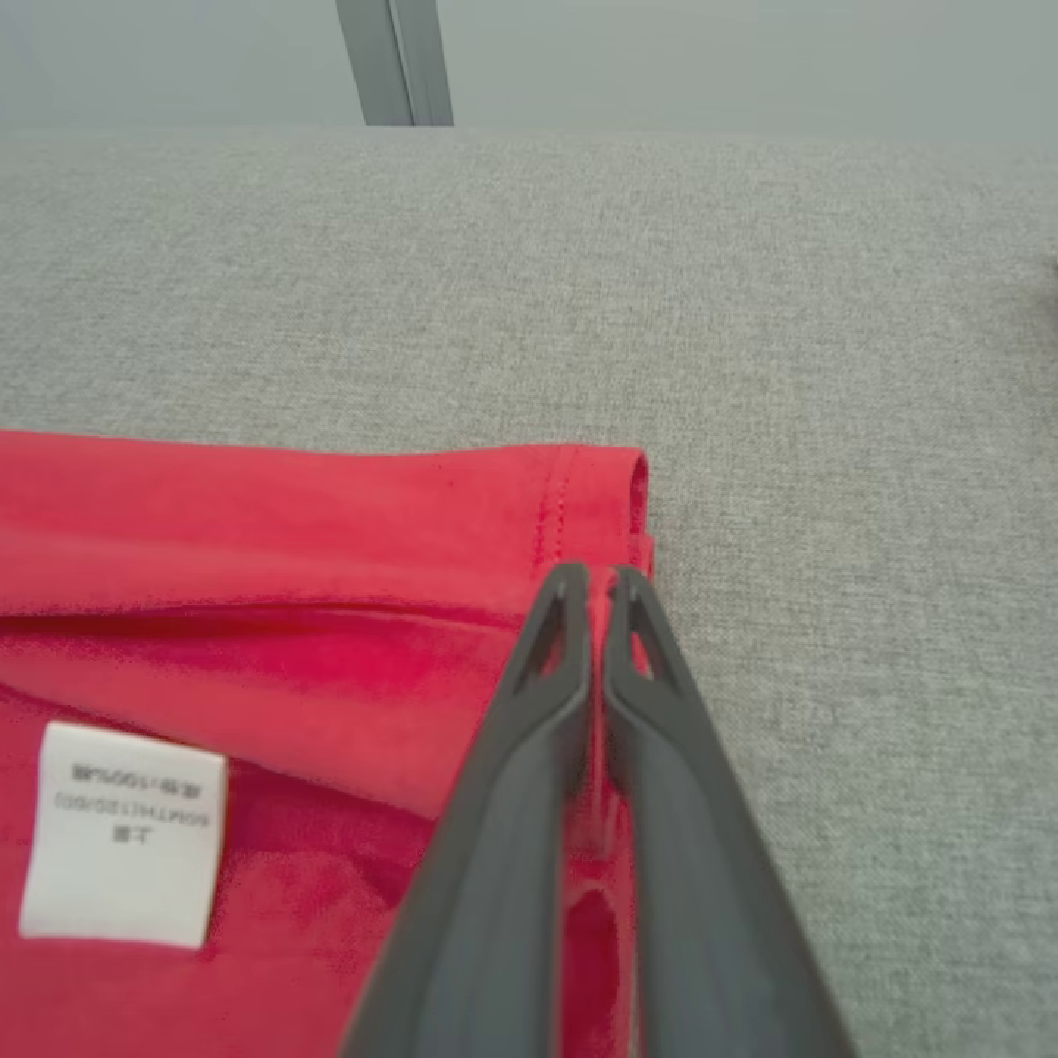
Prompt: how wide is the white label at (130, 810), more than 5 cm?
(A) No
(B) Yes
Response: (A)

